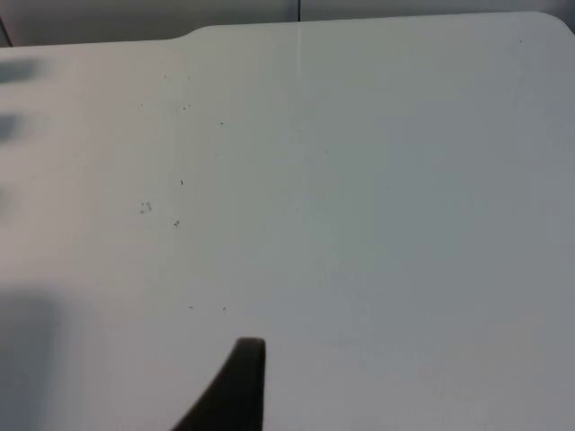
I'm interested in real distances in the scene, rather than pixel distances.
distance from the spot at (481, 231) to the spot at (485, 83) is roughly 0.24m
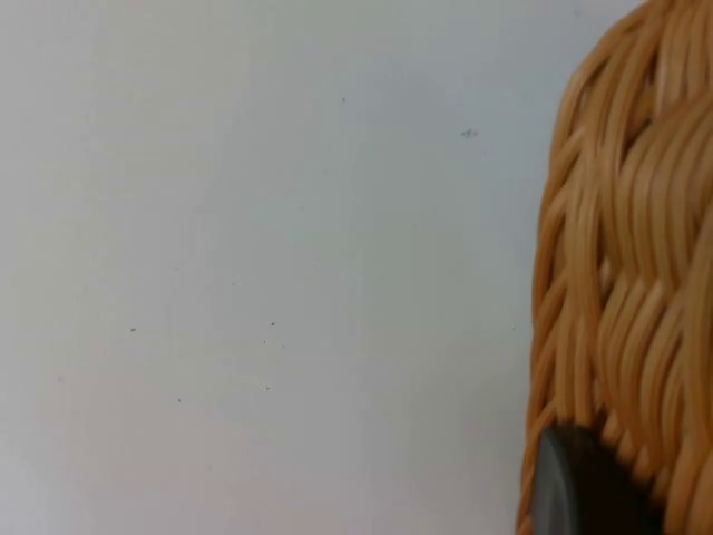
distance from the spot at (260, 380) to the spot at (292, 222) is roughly 0.05m
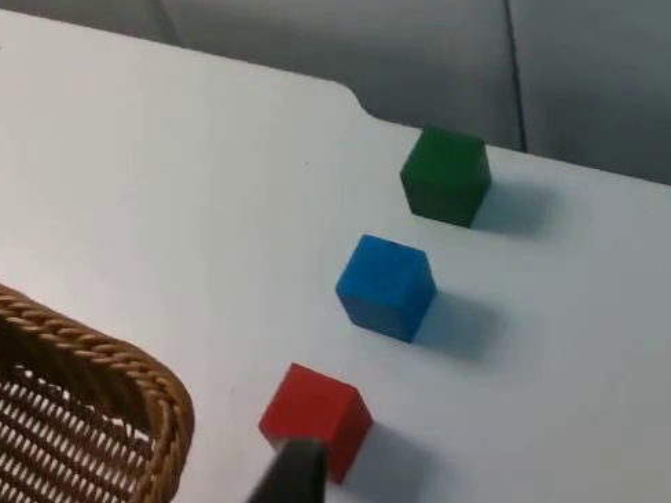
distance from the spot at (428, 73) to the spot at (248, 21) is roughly 0.21m
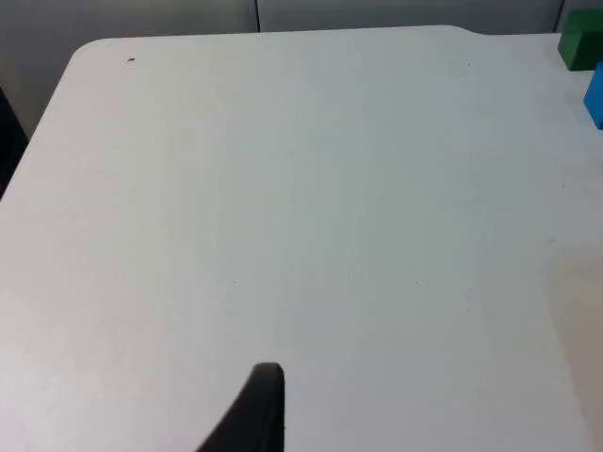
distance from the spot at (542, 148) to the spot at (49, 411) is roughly 0.51m
